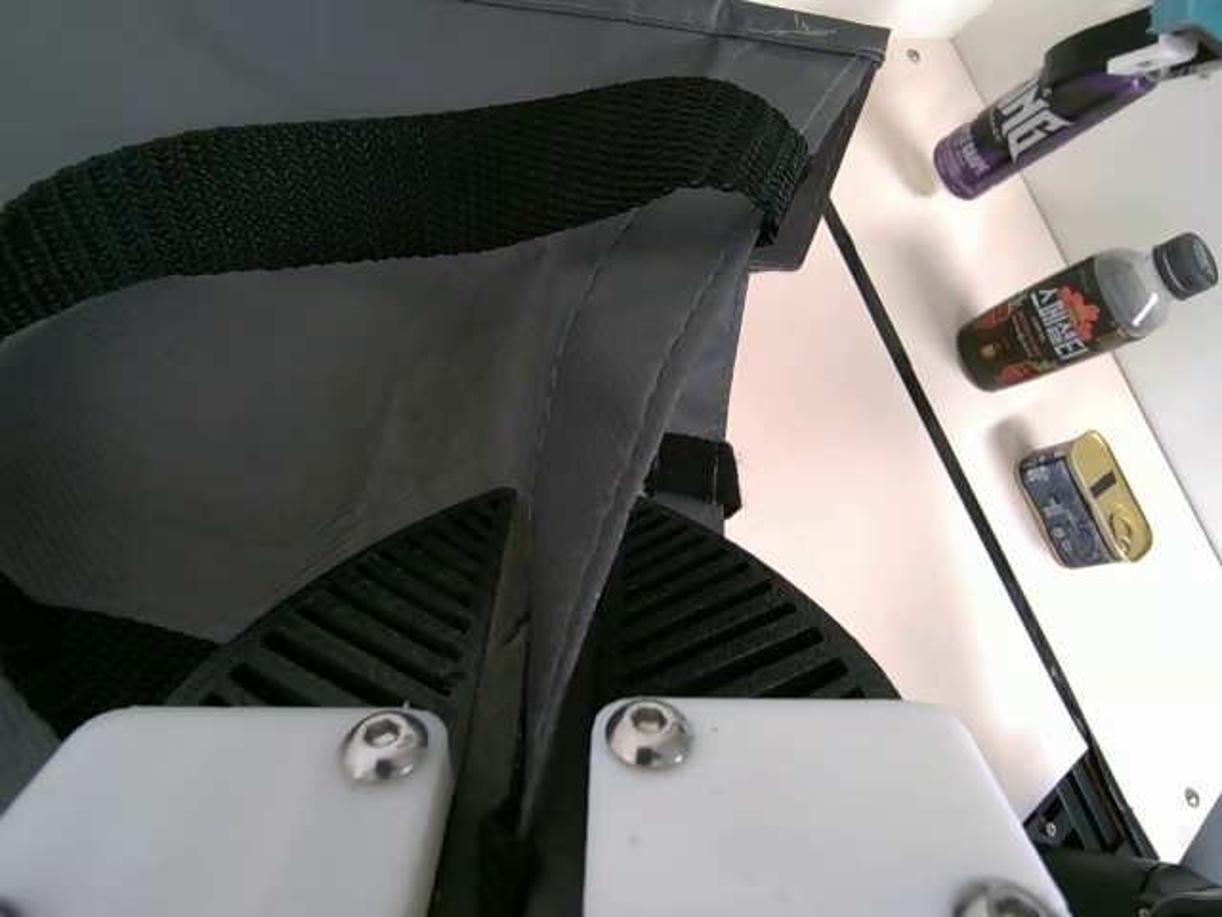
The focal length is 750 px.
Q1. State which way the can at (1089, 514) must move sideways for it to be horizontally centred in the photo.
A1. Left

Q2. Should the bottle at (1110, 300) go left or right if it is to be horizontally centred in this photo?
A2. Left

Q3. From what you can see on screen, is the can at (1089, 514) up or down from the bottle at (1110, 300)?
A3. Down

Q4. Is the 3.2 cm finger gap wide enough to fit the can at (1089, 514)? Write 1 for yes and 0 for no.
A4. 0

